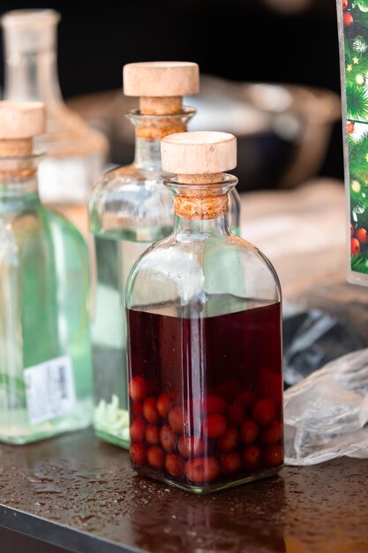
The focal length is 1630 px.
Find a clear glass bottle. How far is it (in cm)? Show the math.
Position in the image: (134, 226)
Edges: (97, 433), (163, 62)
Apparent size = sqrt((163 - 97)**2 + (433 - 62)**2) = 377 px
Real size ~ 23.6 cm
Distance = focal length * real size / apparent size = 1630 * 23.6 / 377 = 102.0 cm
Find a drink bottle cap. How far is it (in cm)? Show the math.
Position in the image: (199, 153)
Edges: (161, 155), (236, 151)
Apparent size = sqrt((236 - 161)**2 + (155 - 151)**2) = 75 px
Real size ~ 4.1 cm
Distance = focal length * real size / apparent size = 1630 * 4.1 / 75 = 89.1 cm
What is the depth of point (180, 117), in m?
0.997
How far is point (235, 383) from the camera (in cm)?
91.8
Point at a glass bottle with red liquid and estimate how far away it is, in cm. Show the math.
Position in the image: (203, 336)
Edges: (198, 134), (206, 492)
Apparent size = sqrt((206 - 198)**2 + (492 - 134)**2) = 358 px
Real size ~ 20.2 cm
Distance = focal length * real size / apparent size = 1630 * 20.2 / 358 = 92.0 cm
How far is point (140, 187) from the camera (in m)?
1.014
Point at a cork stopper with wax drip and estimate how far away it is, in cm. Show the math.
Position in the image: (199, 171)
Edges: (197, 132), (203, 218)
Apparent size = sqrt((203 - 197)**2 + (218 - 132)**2) = 86 px
Real size ~ 4.8 cm
Distance = focal length * real size / apparent size = 1630 * 4.8 / 86 = 91.0 cm
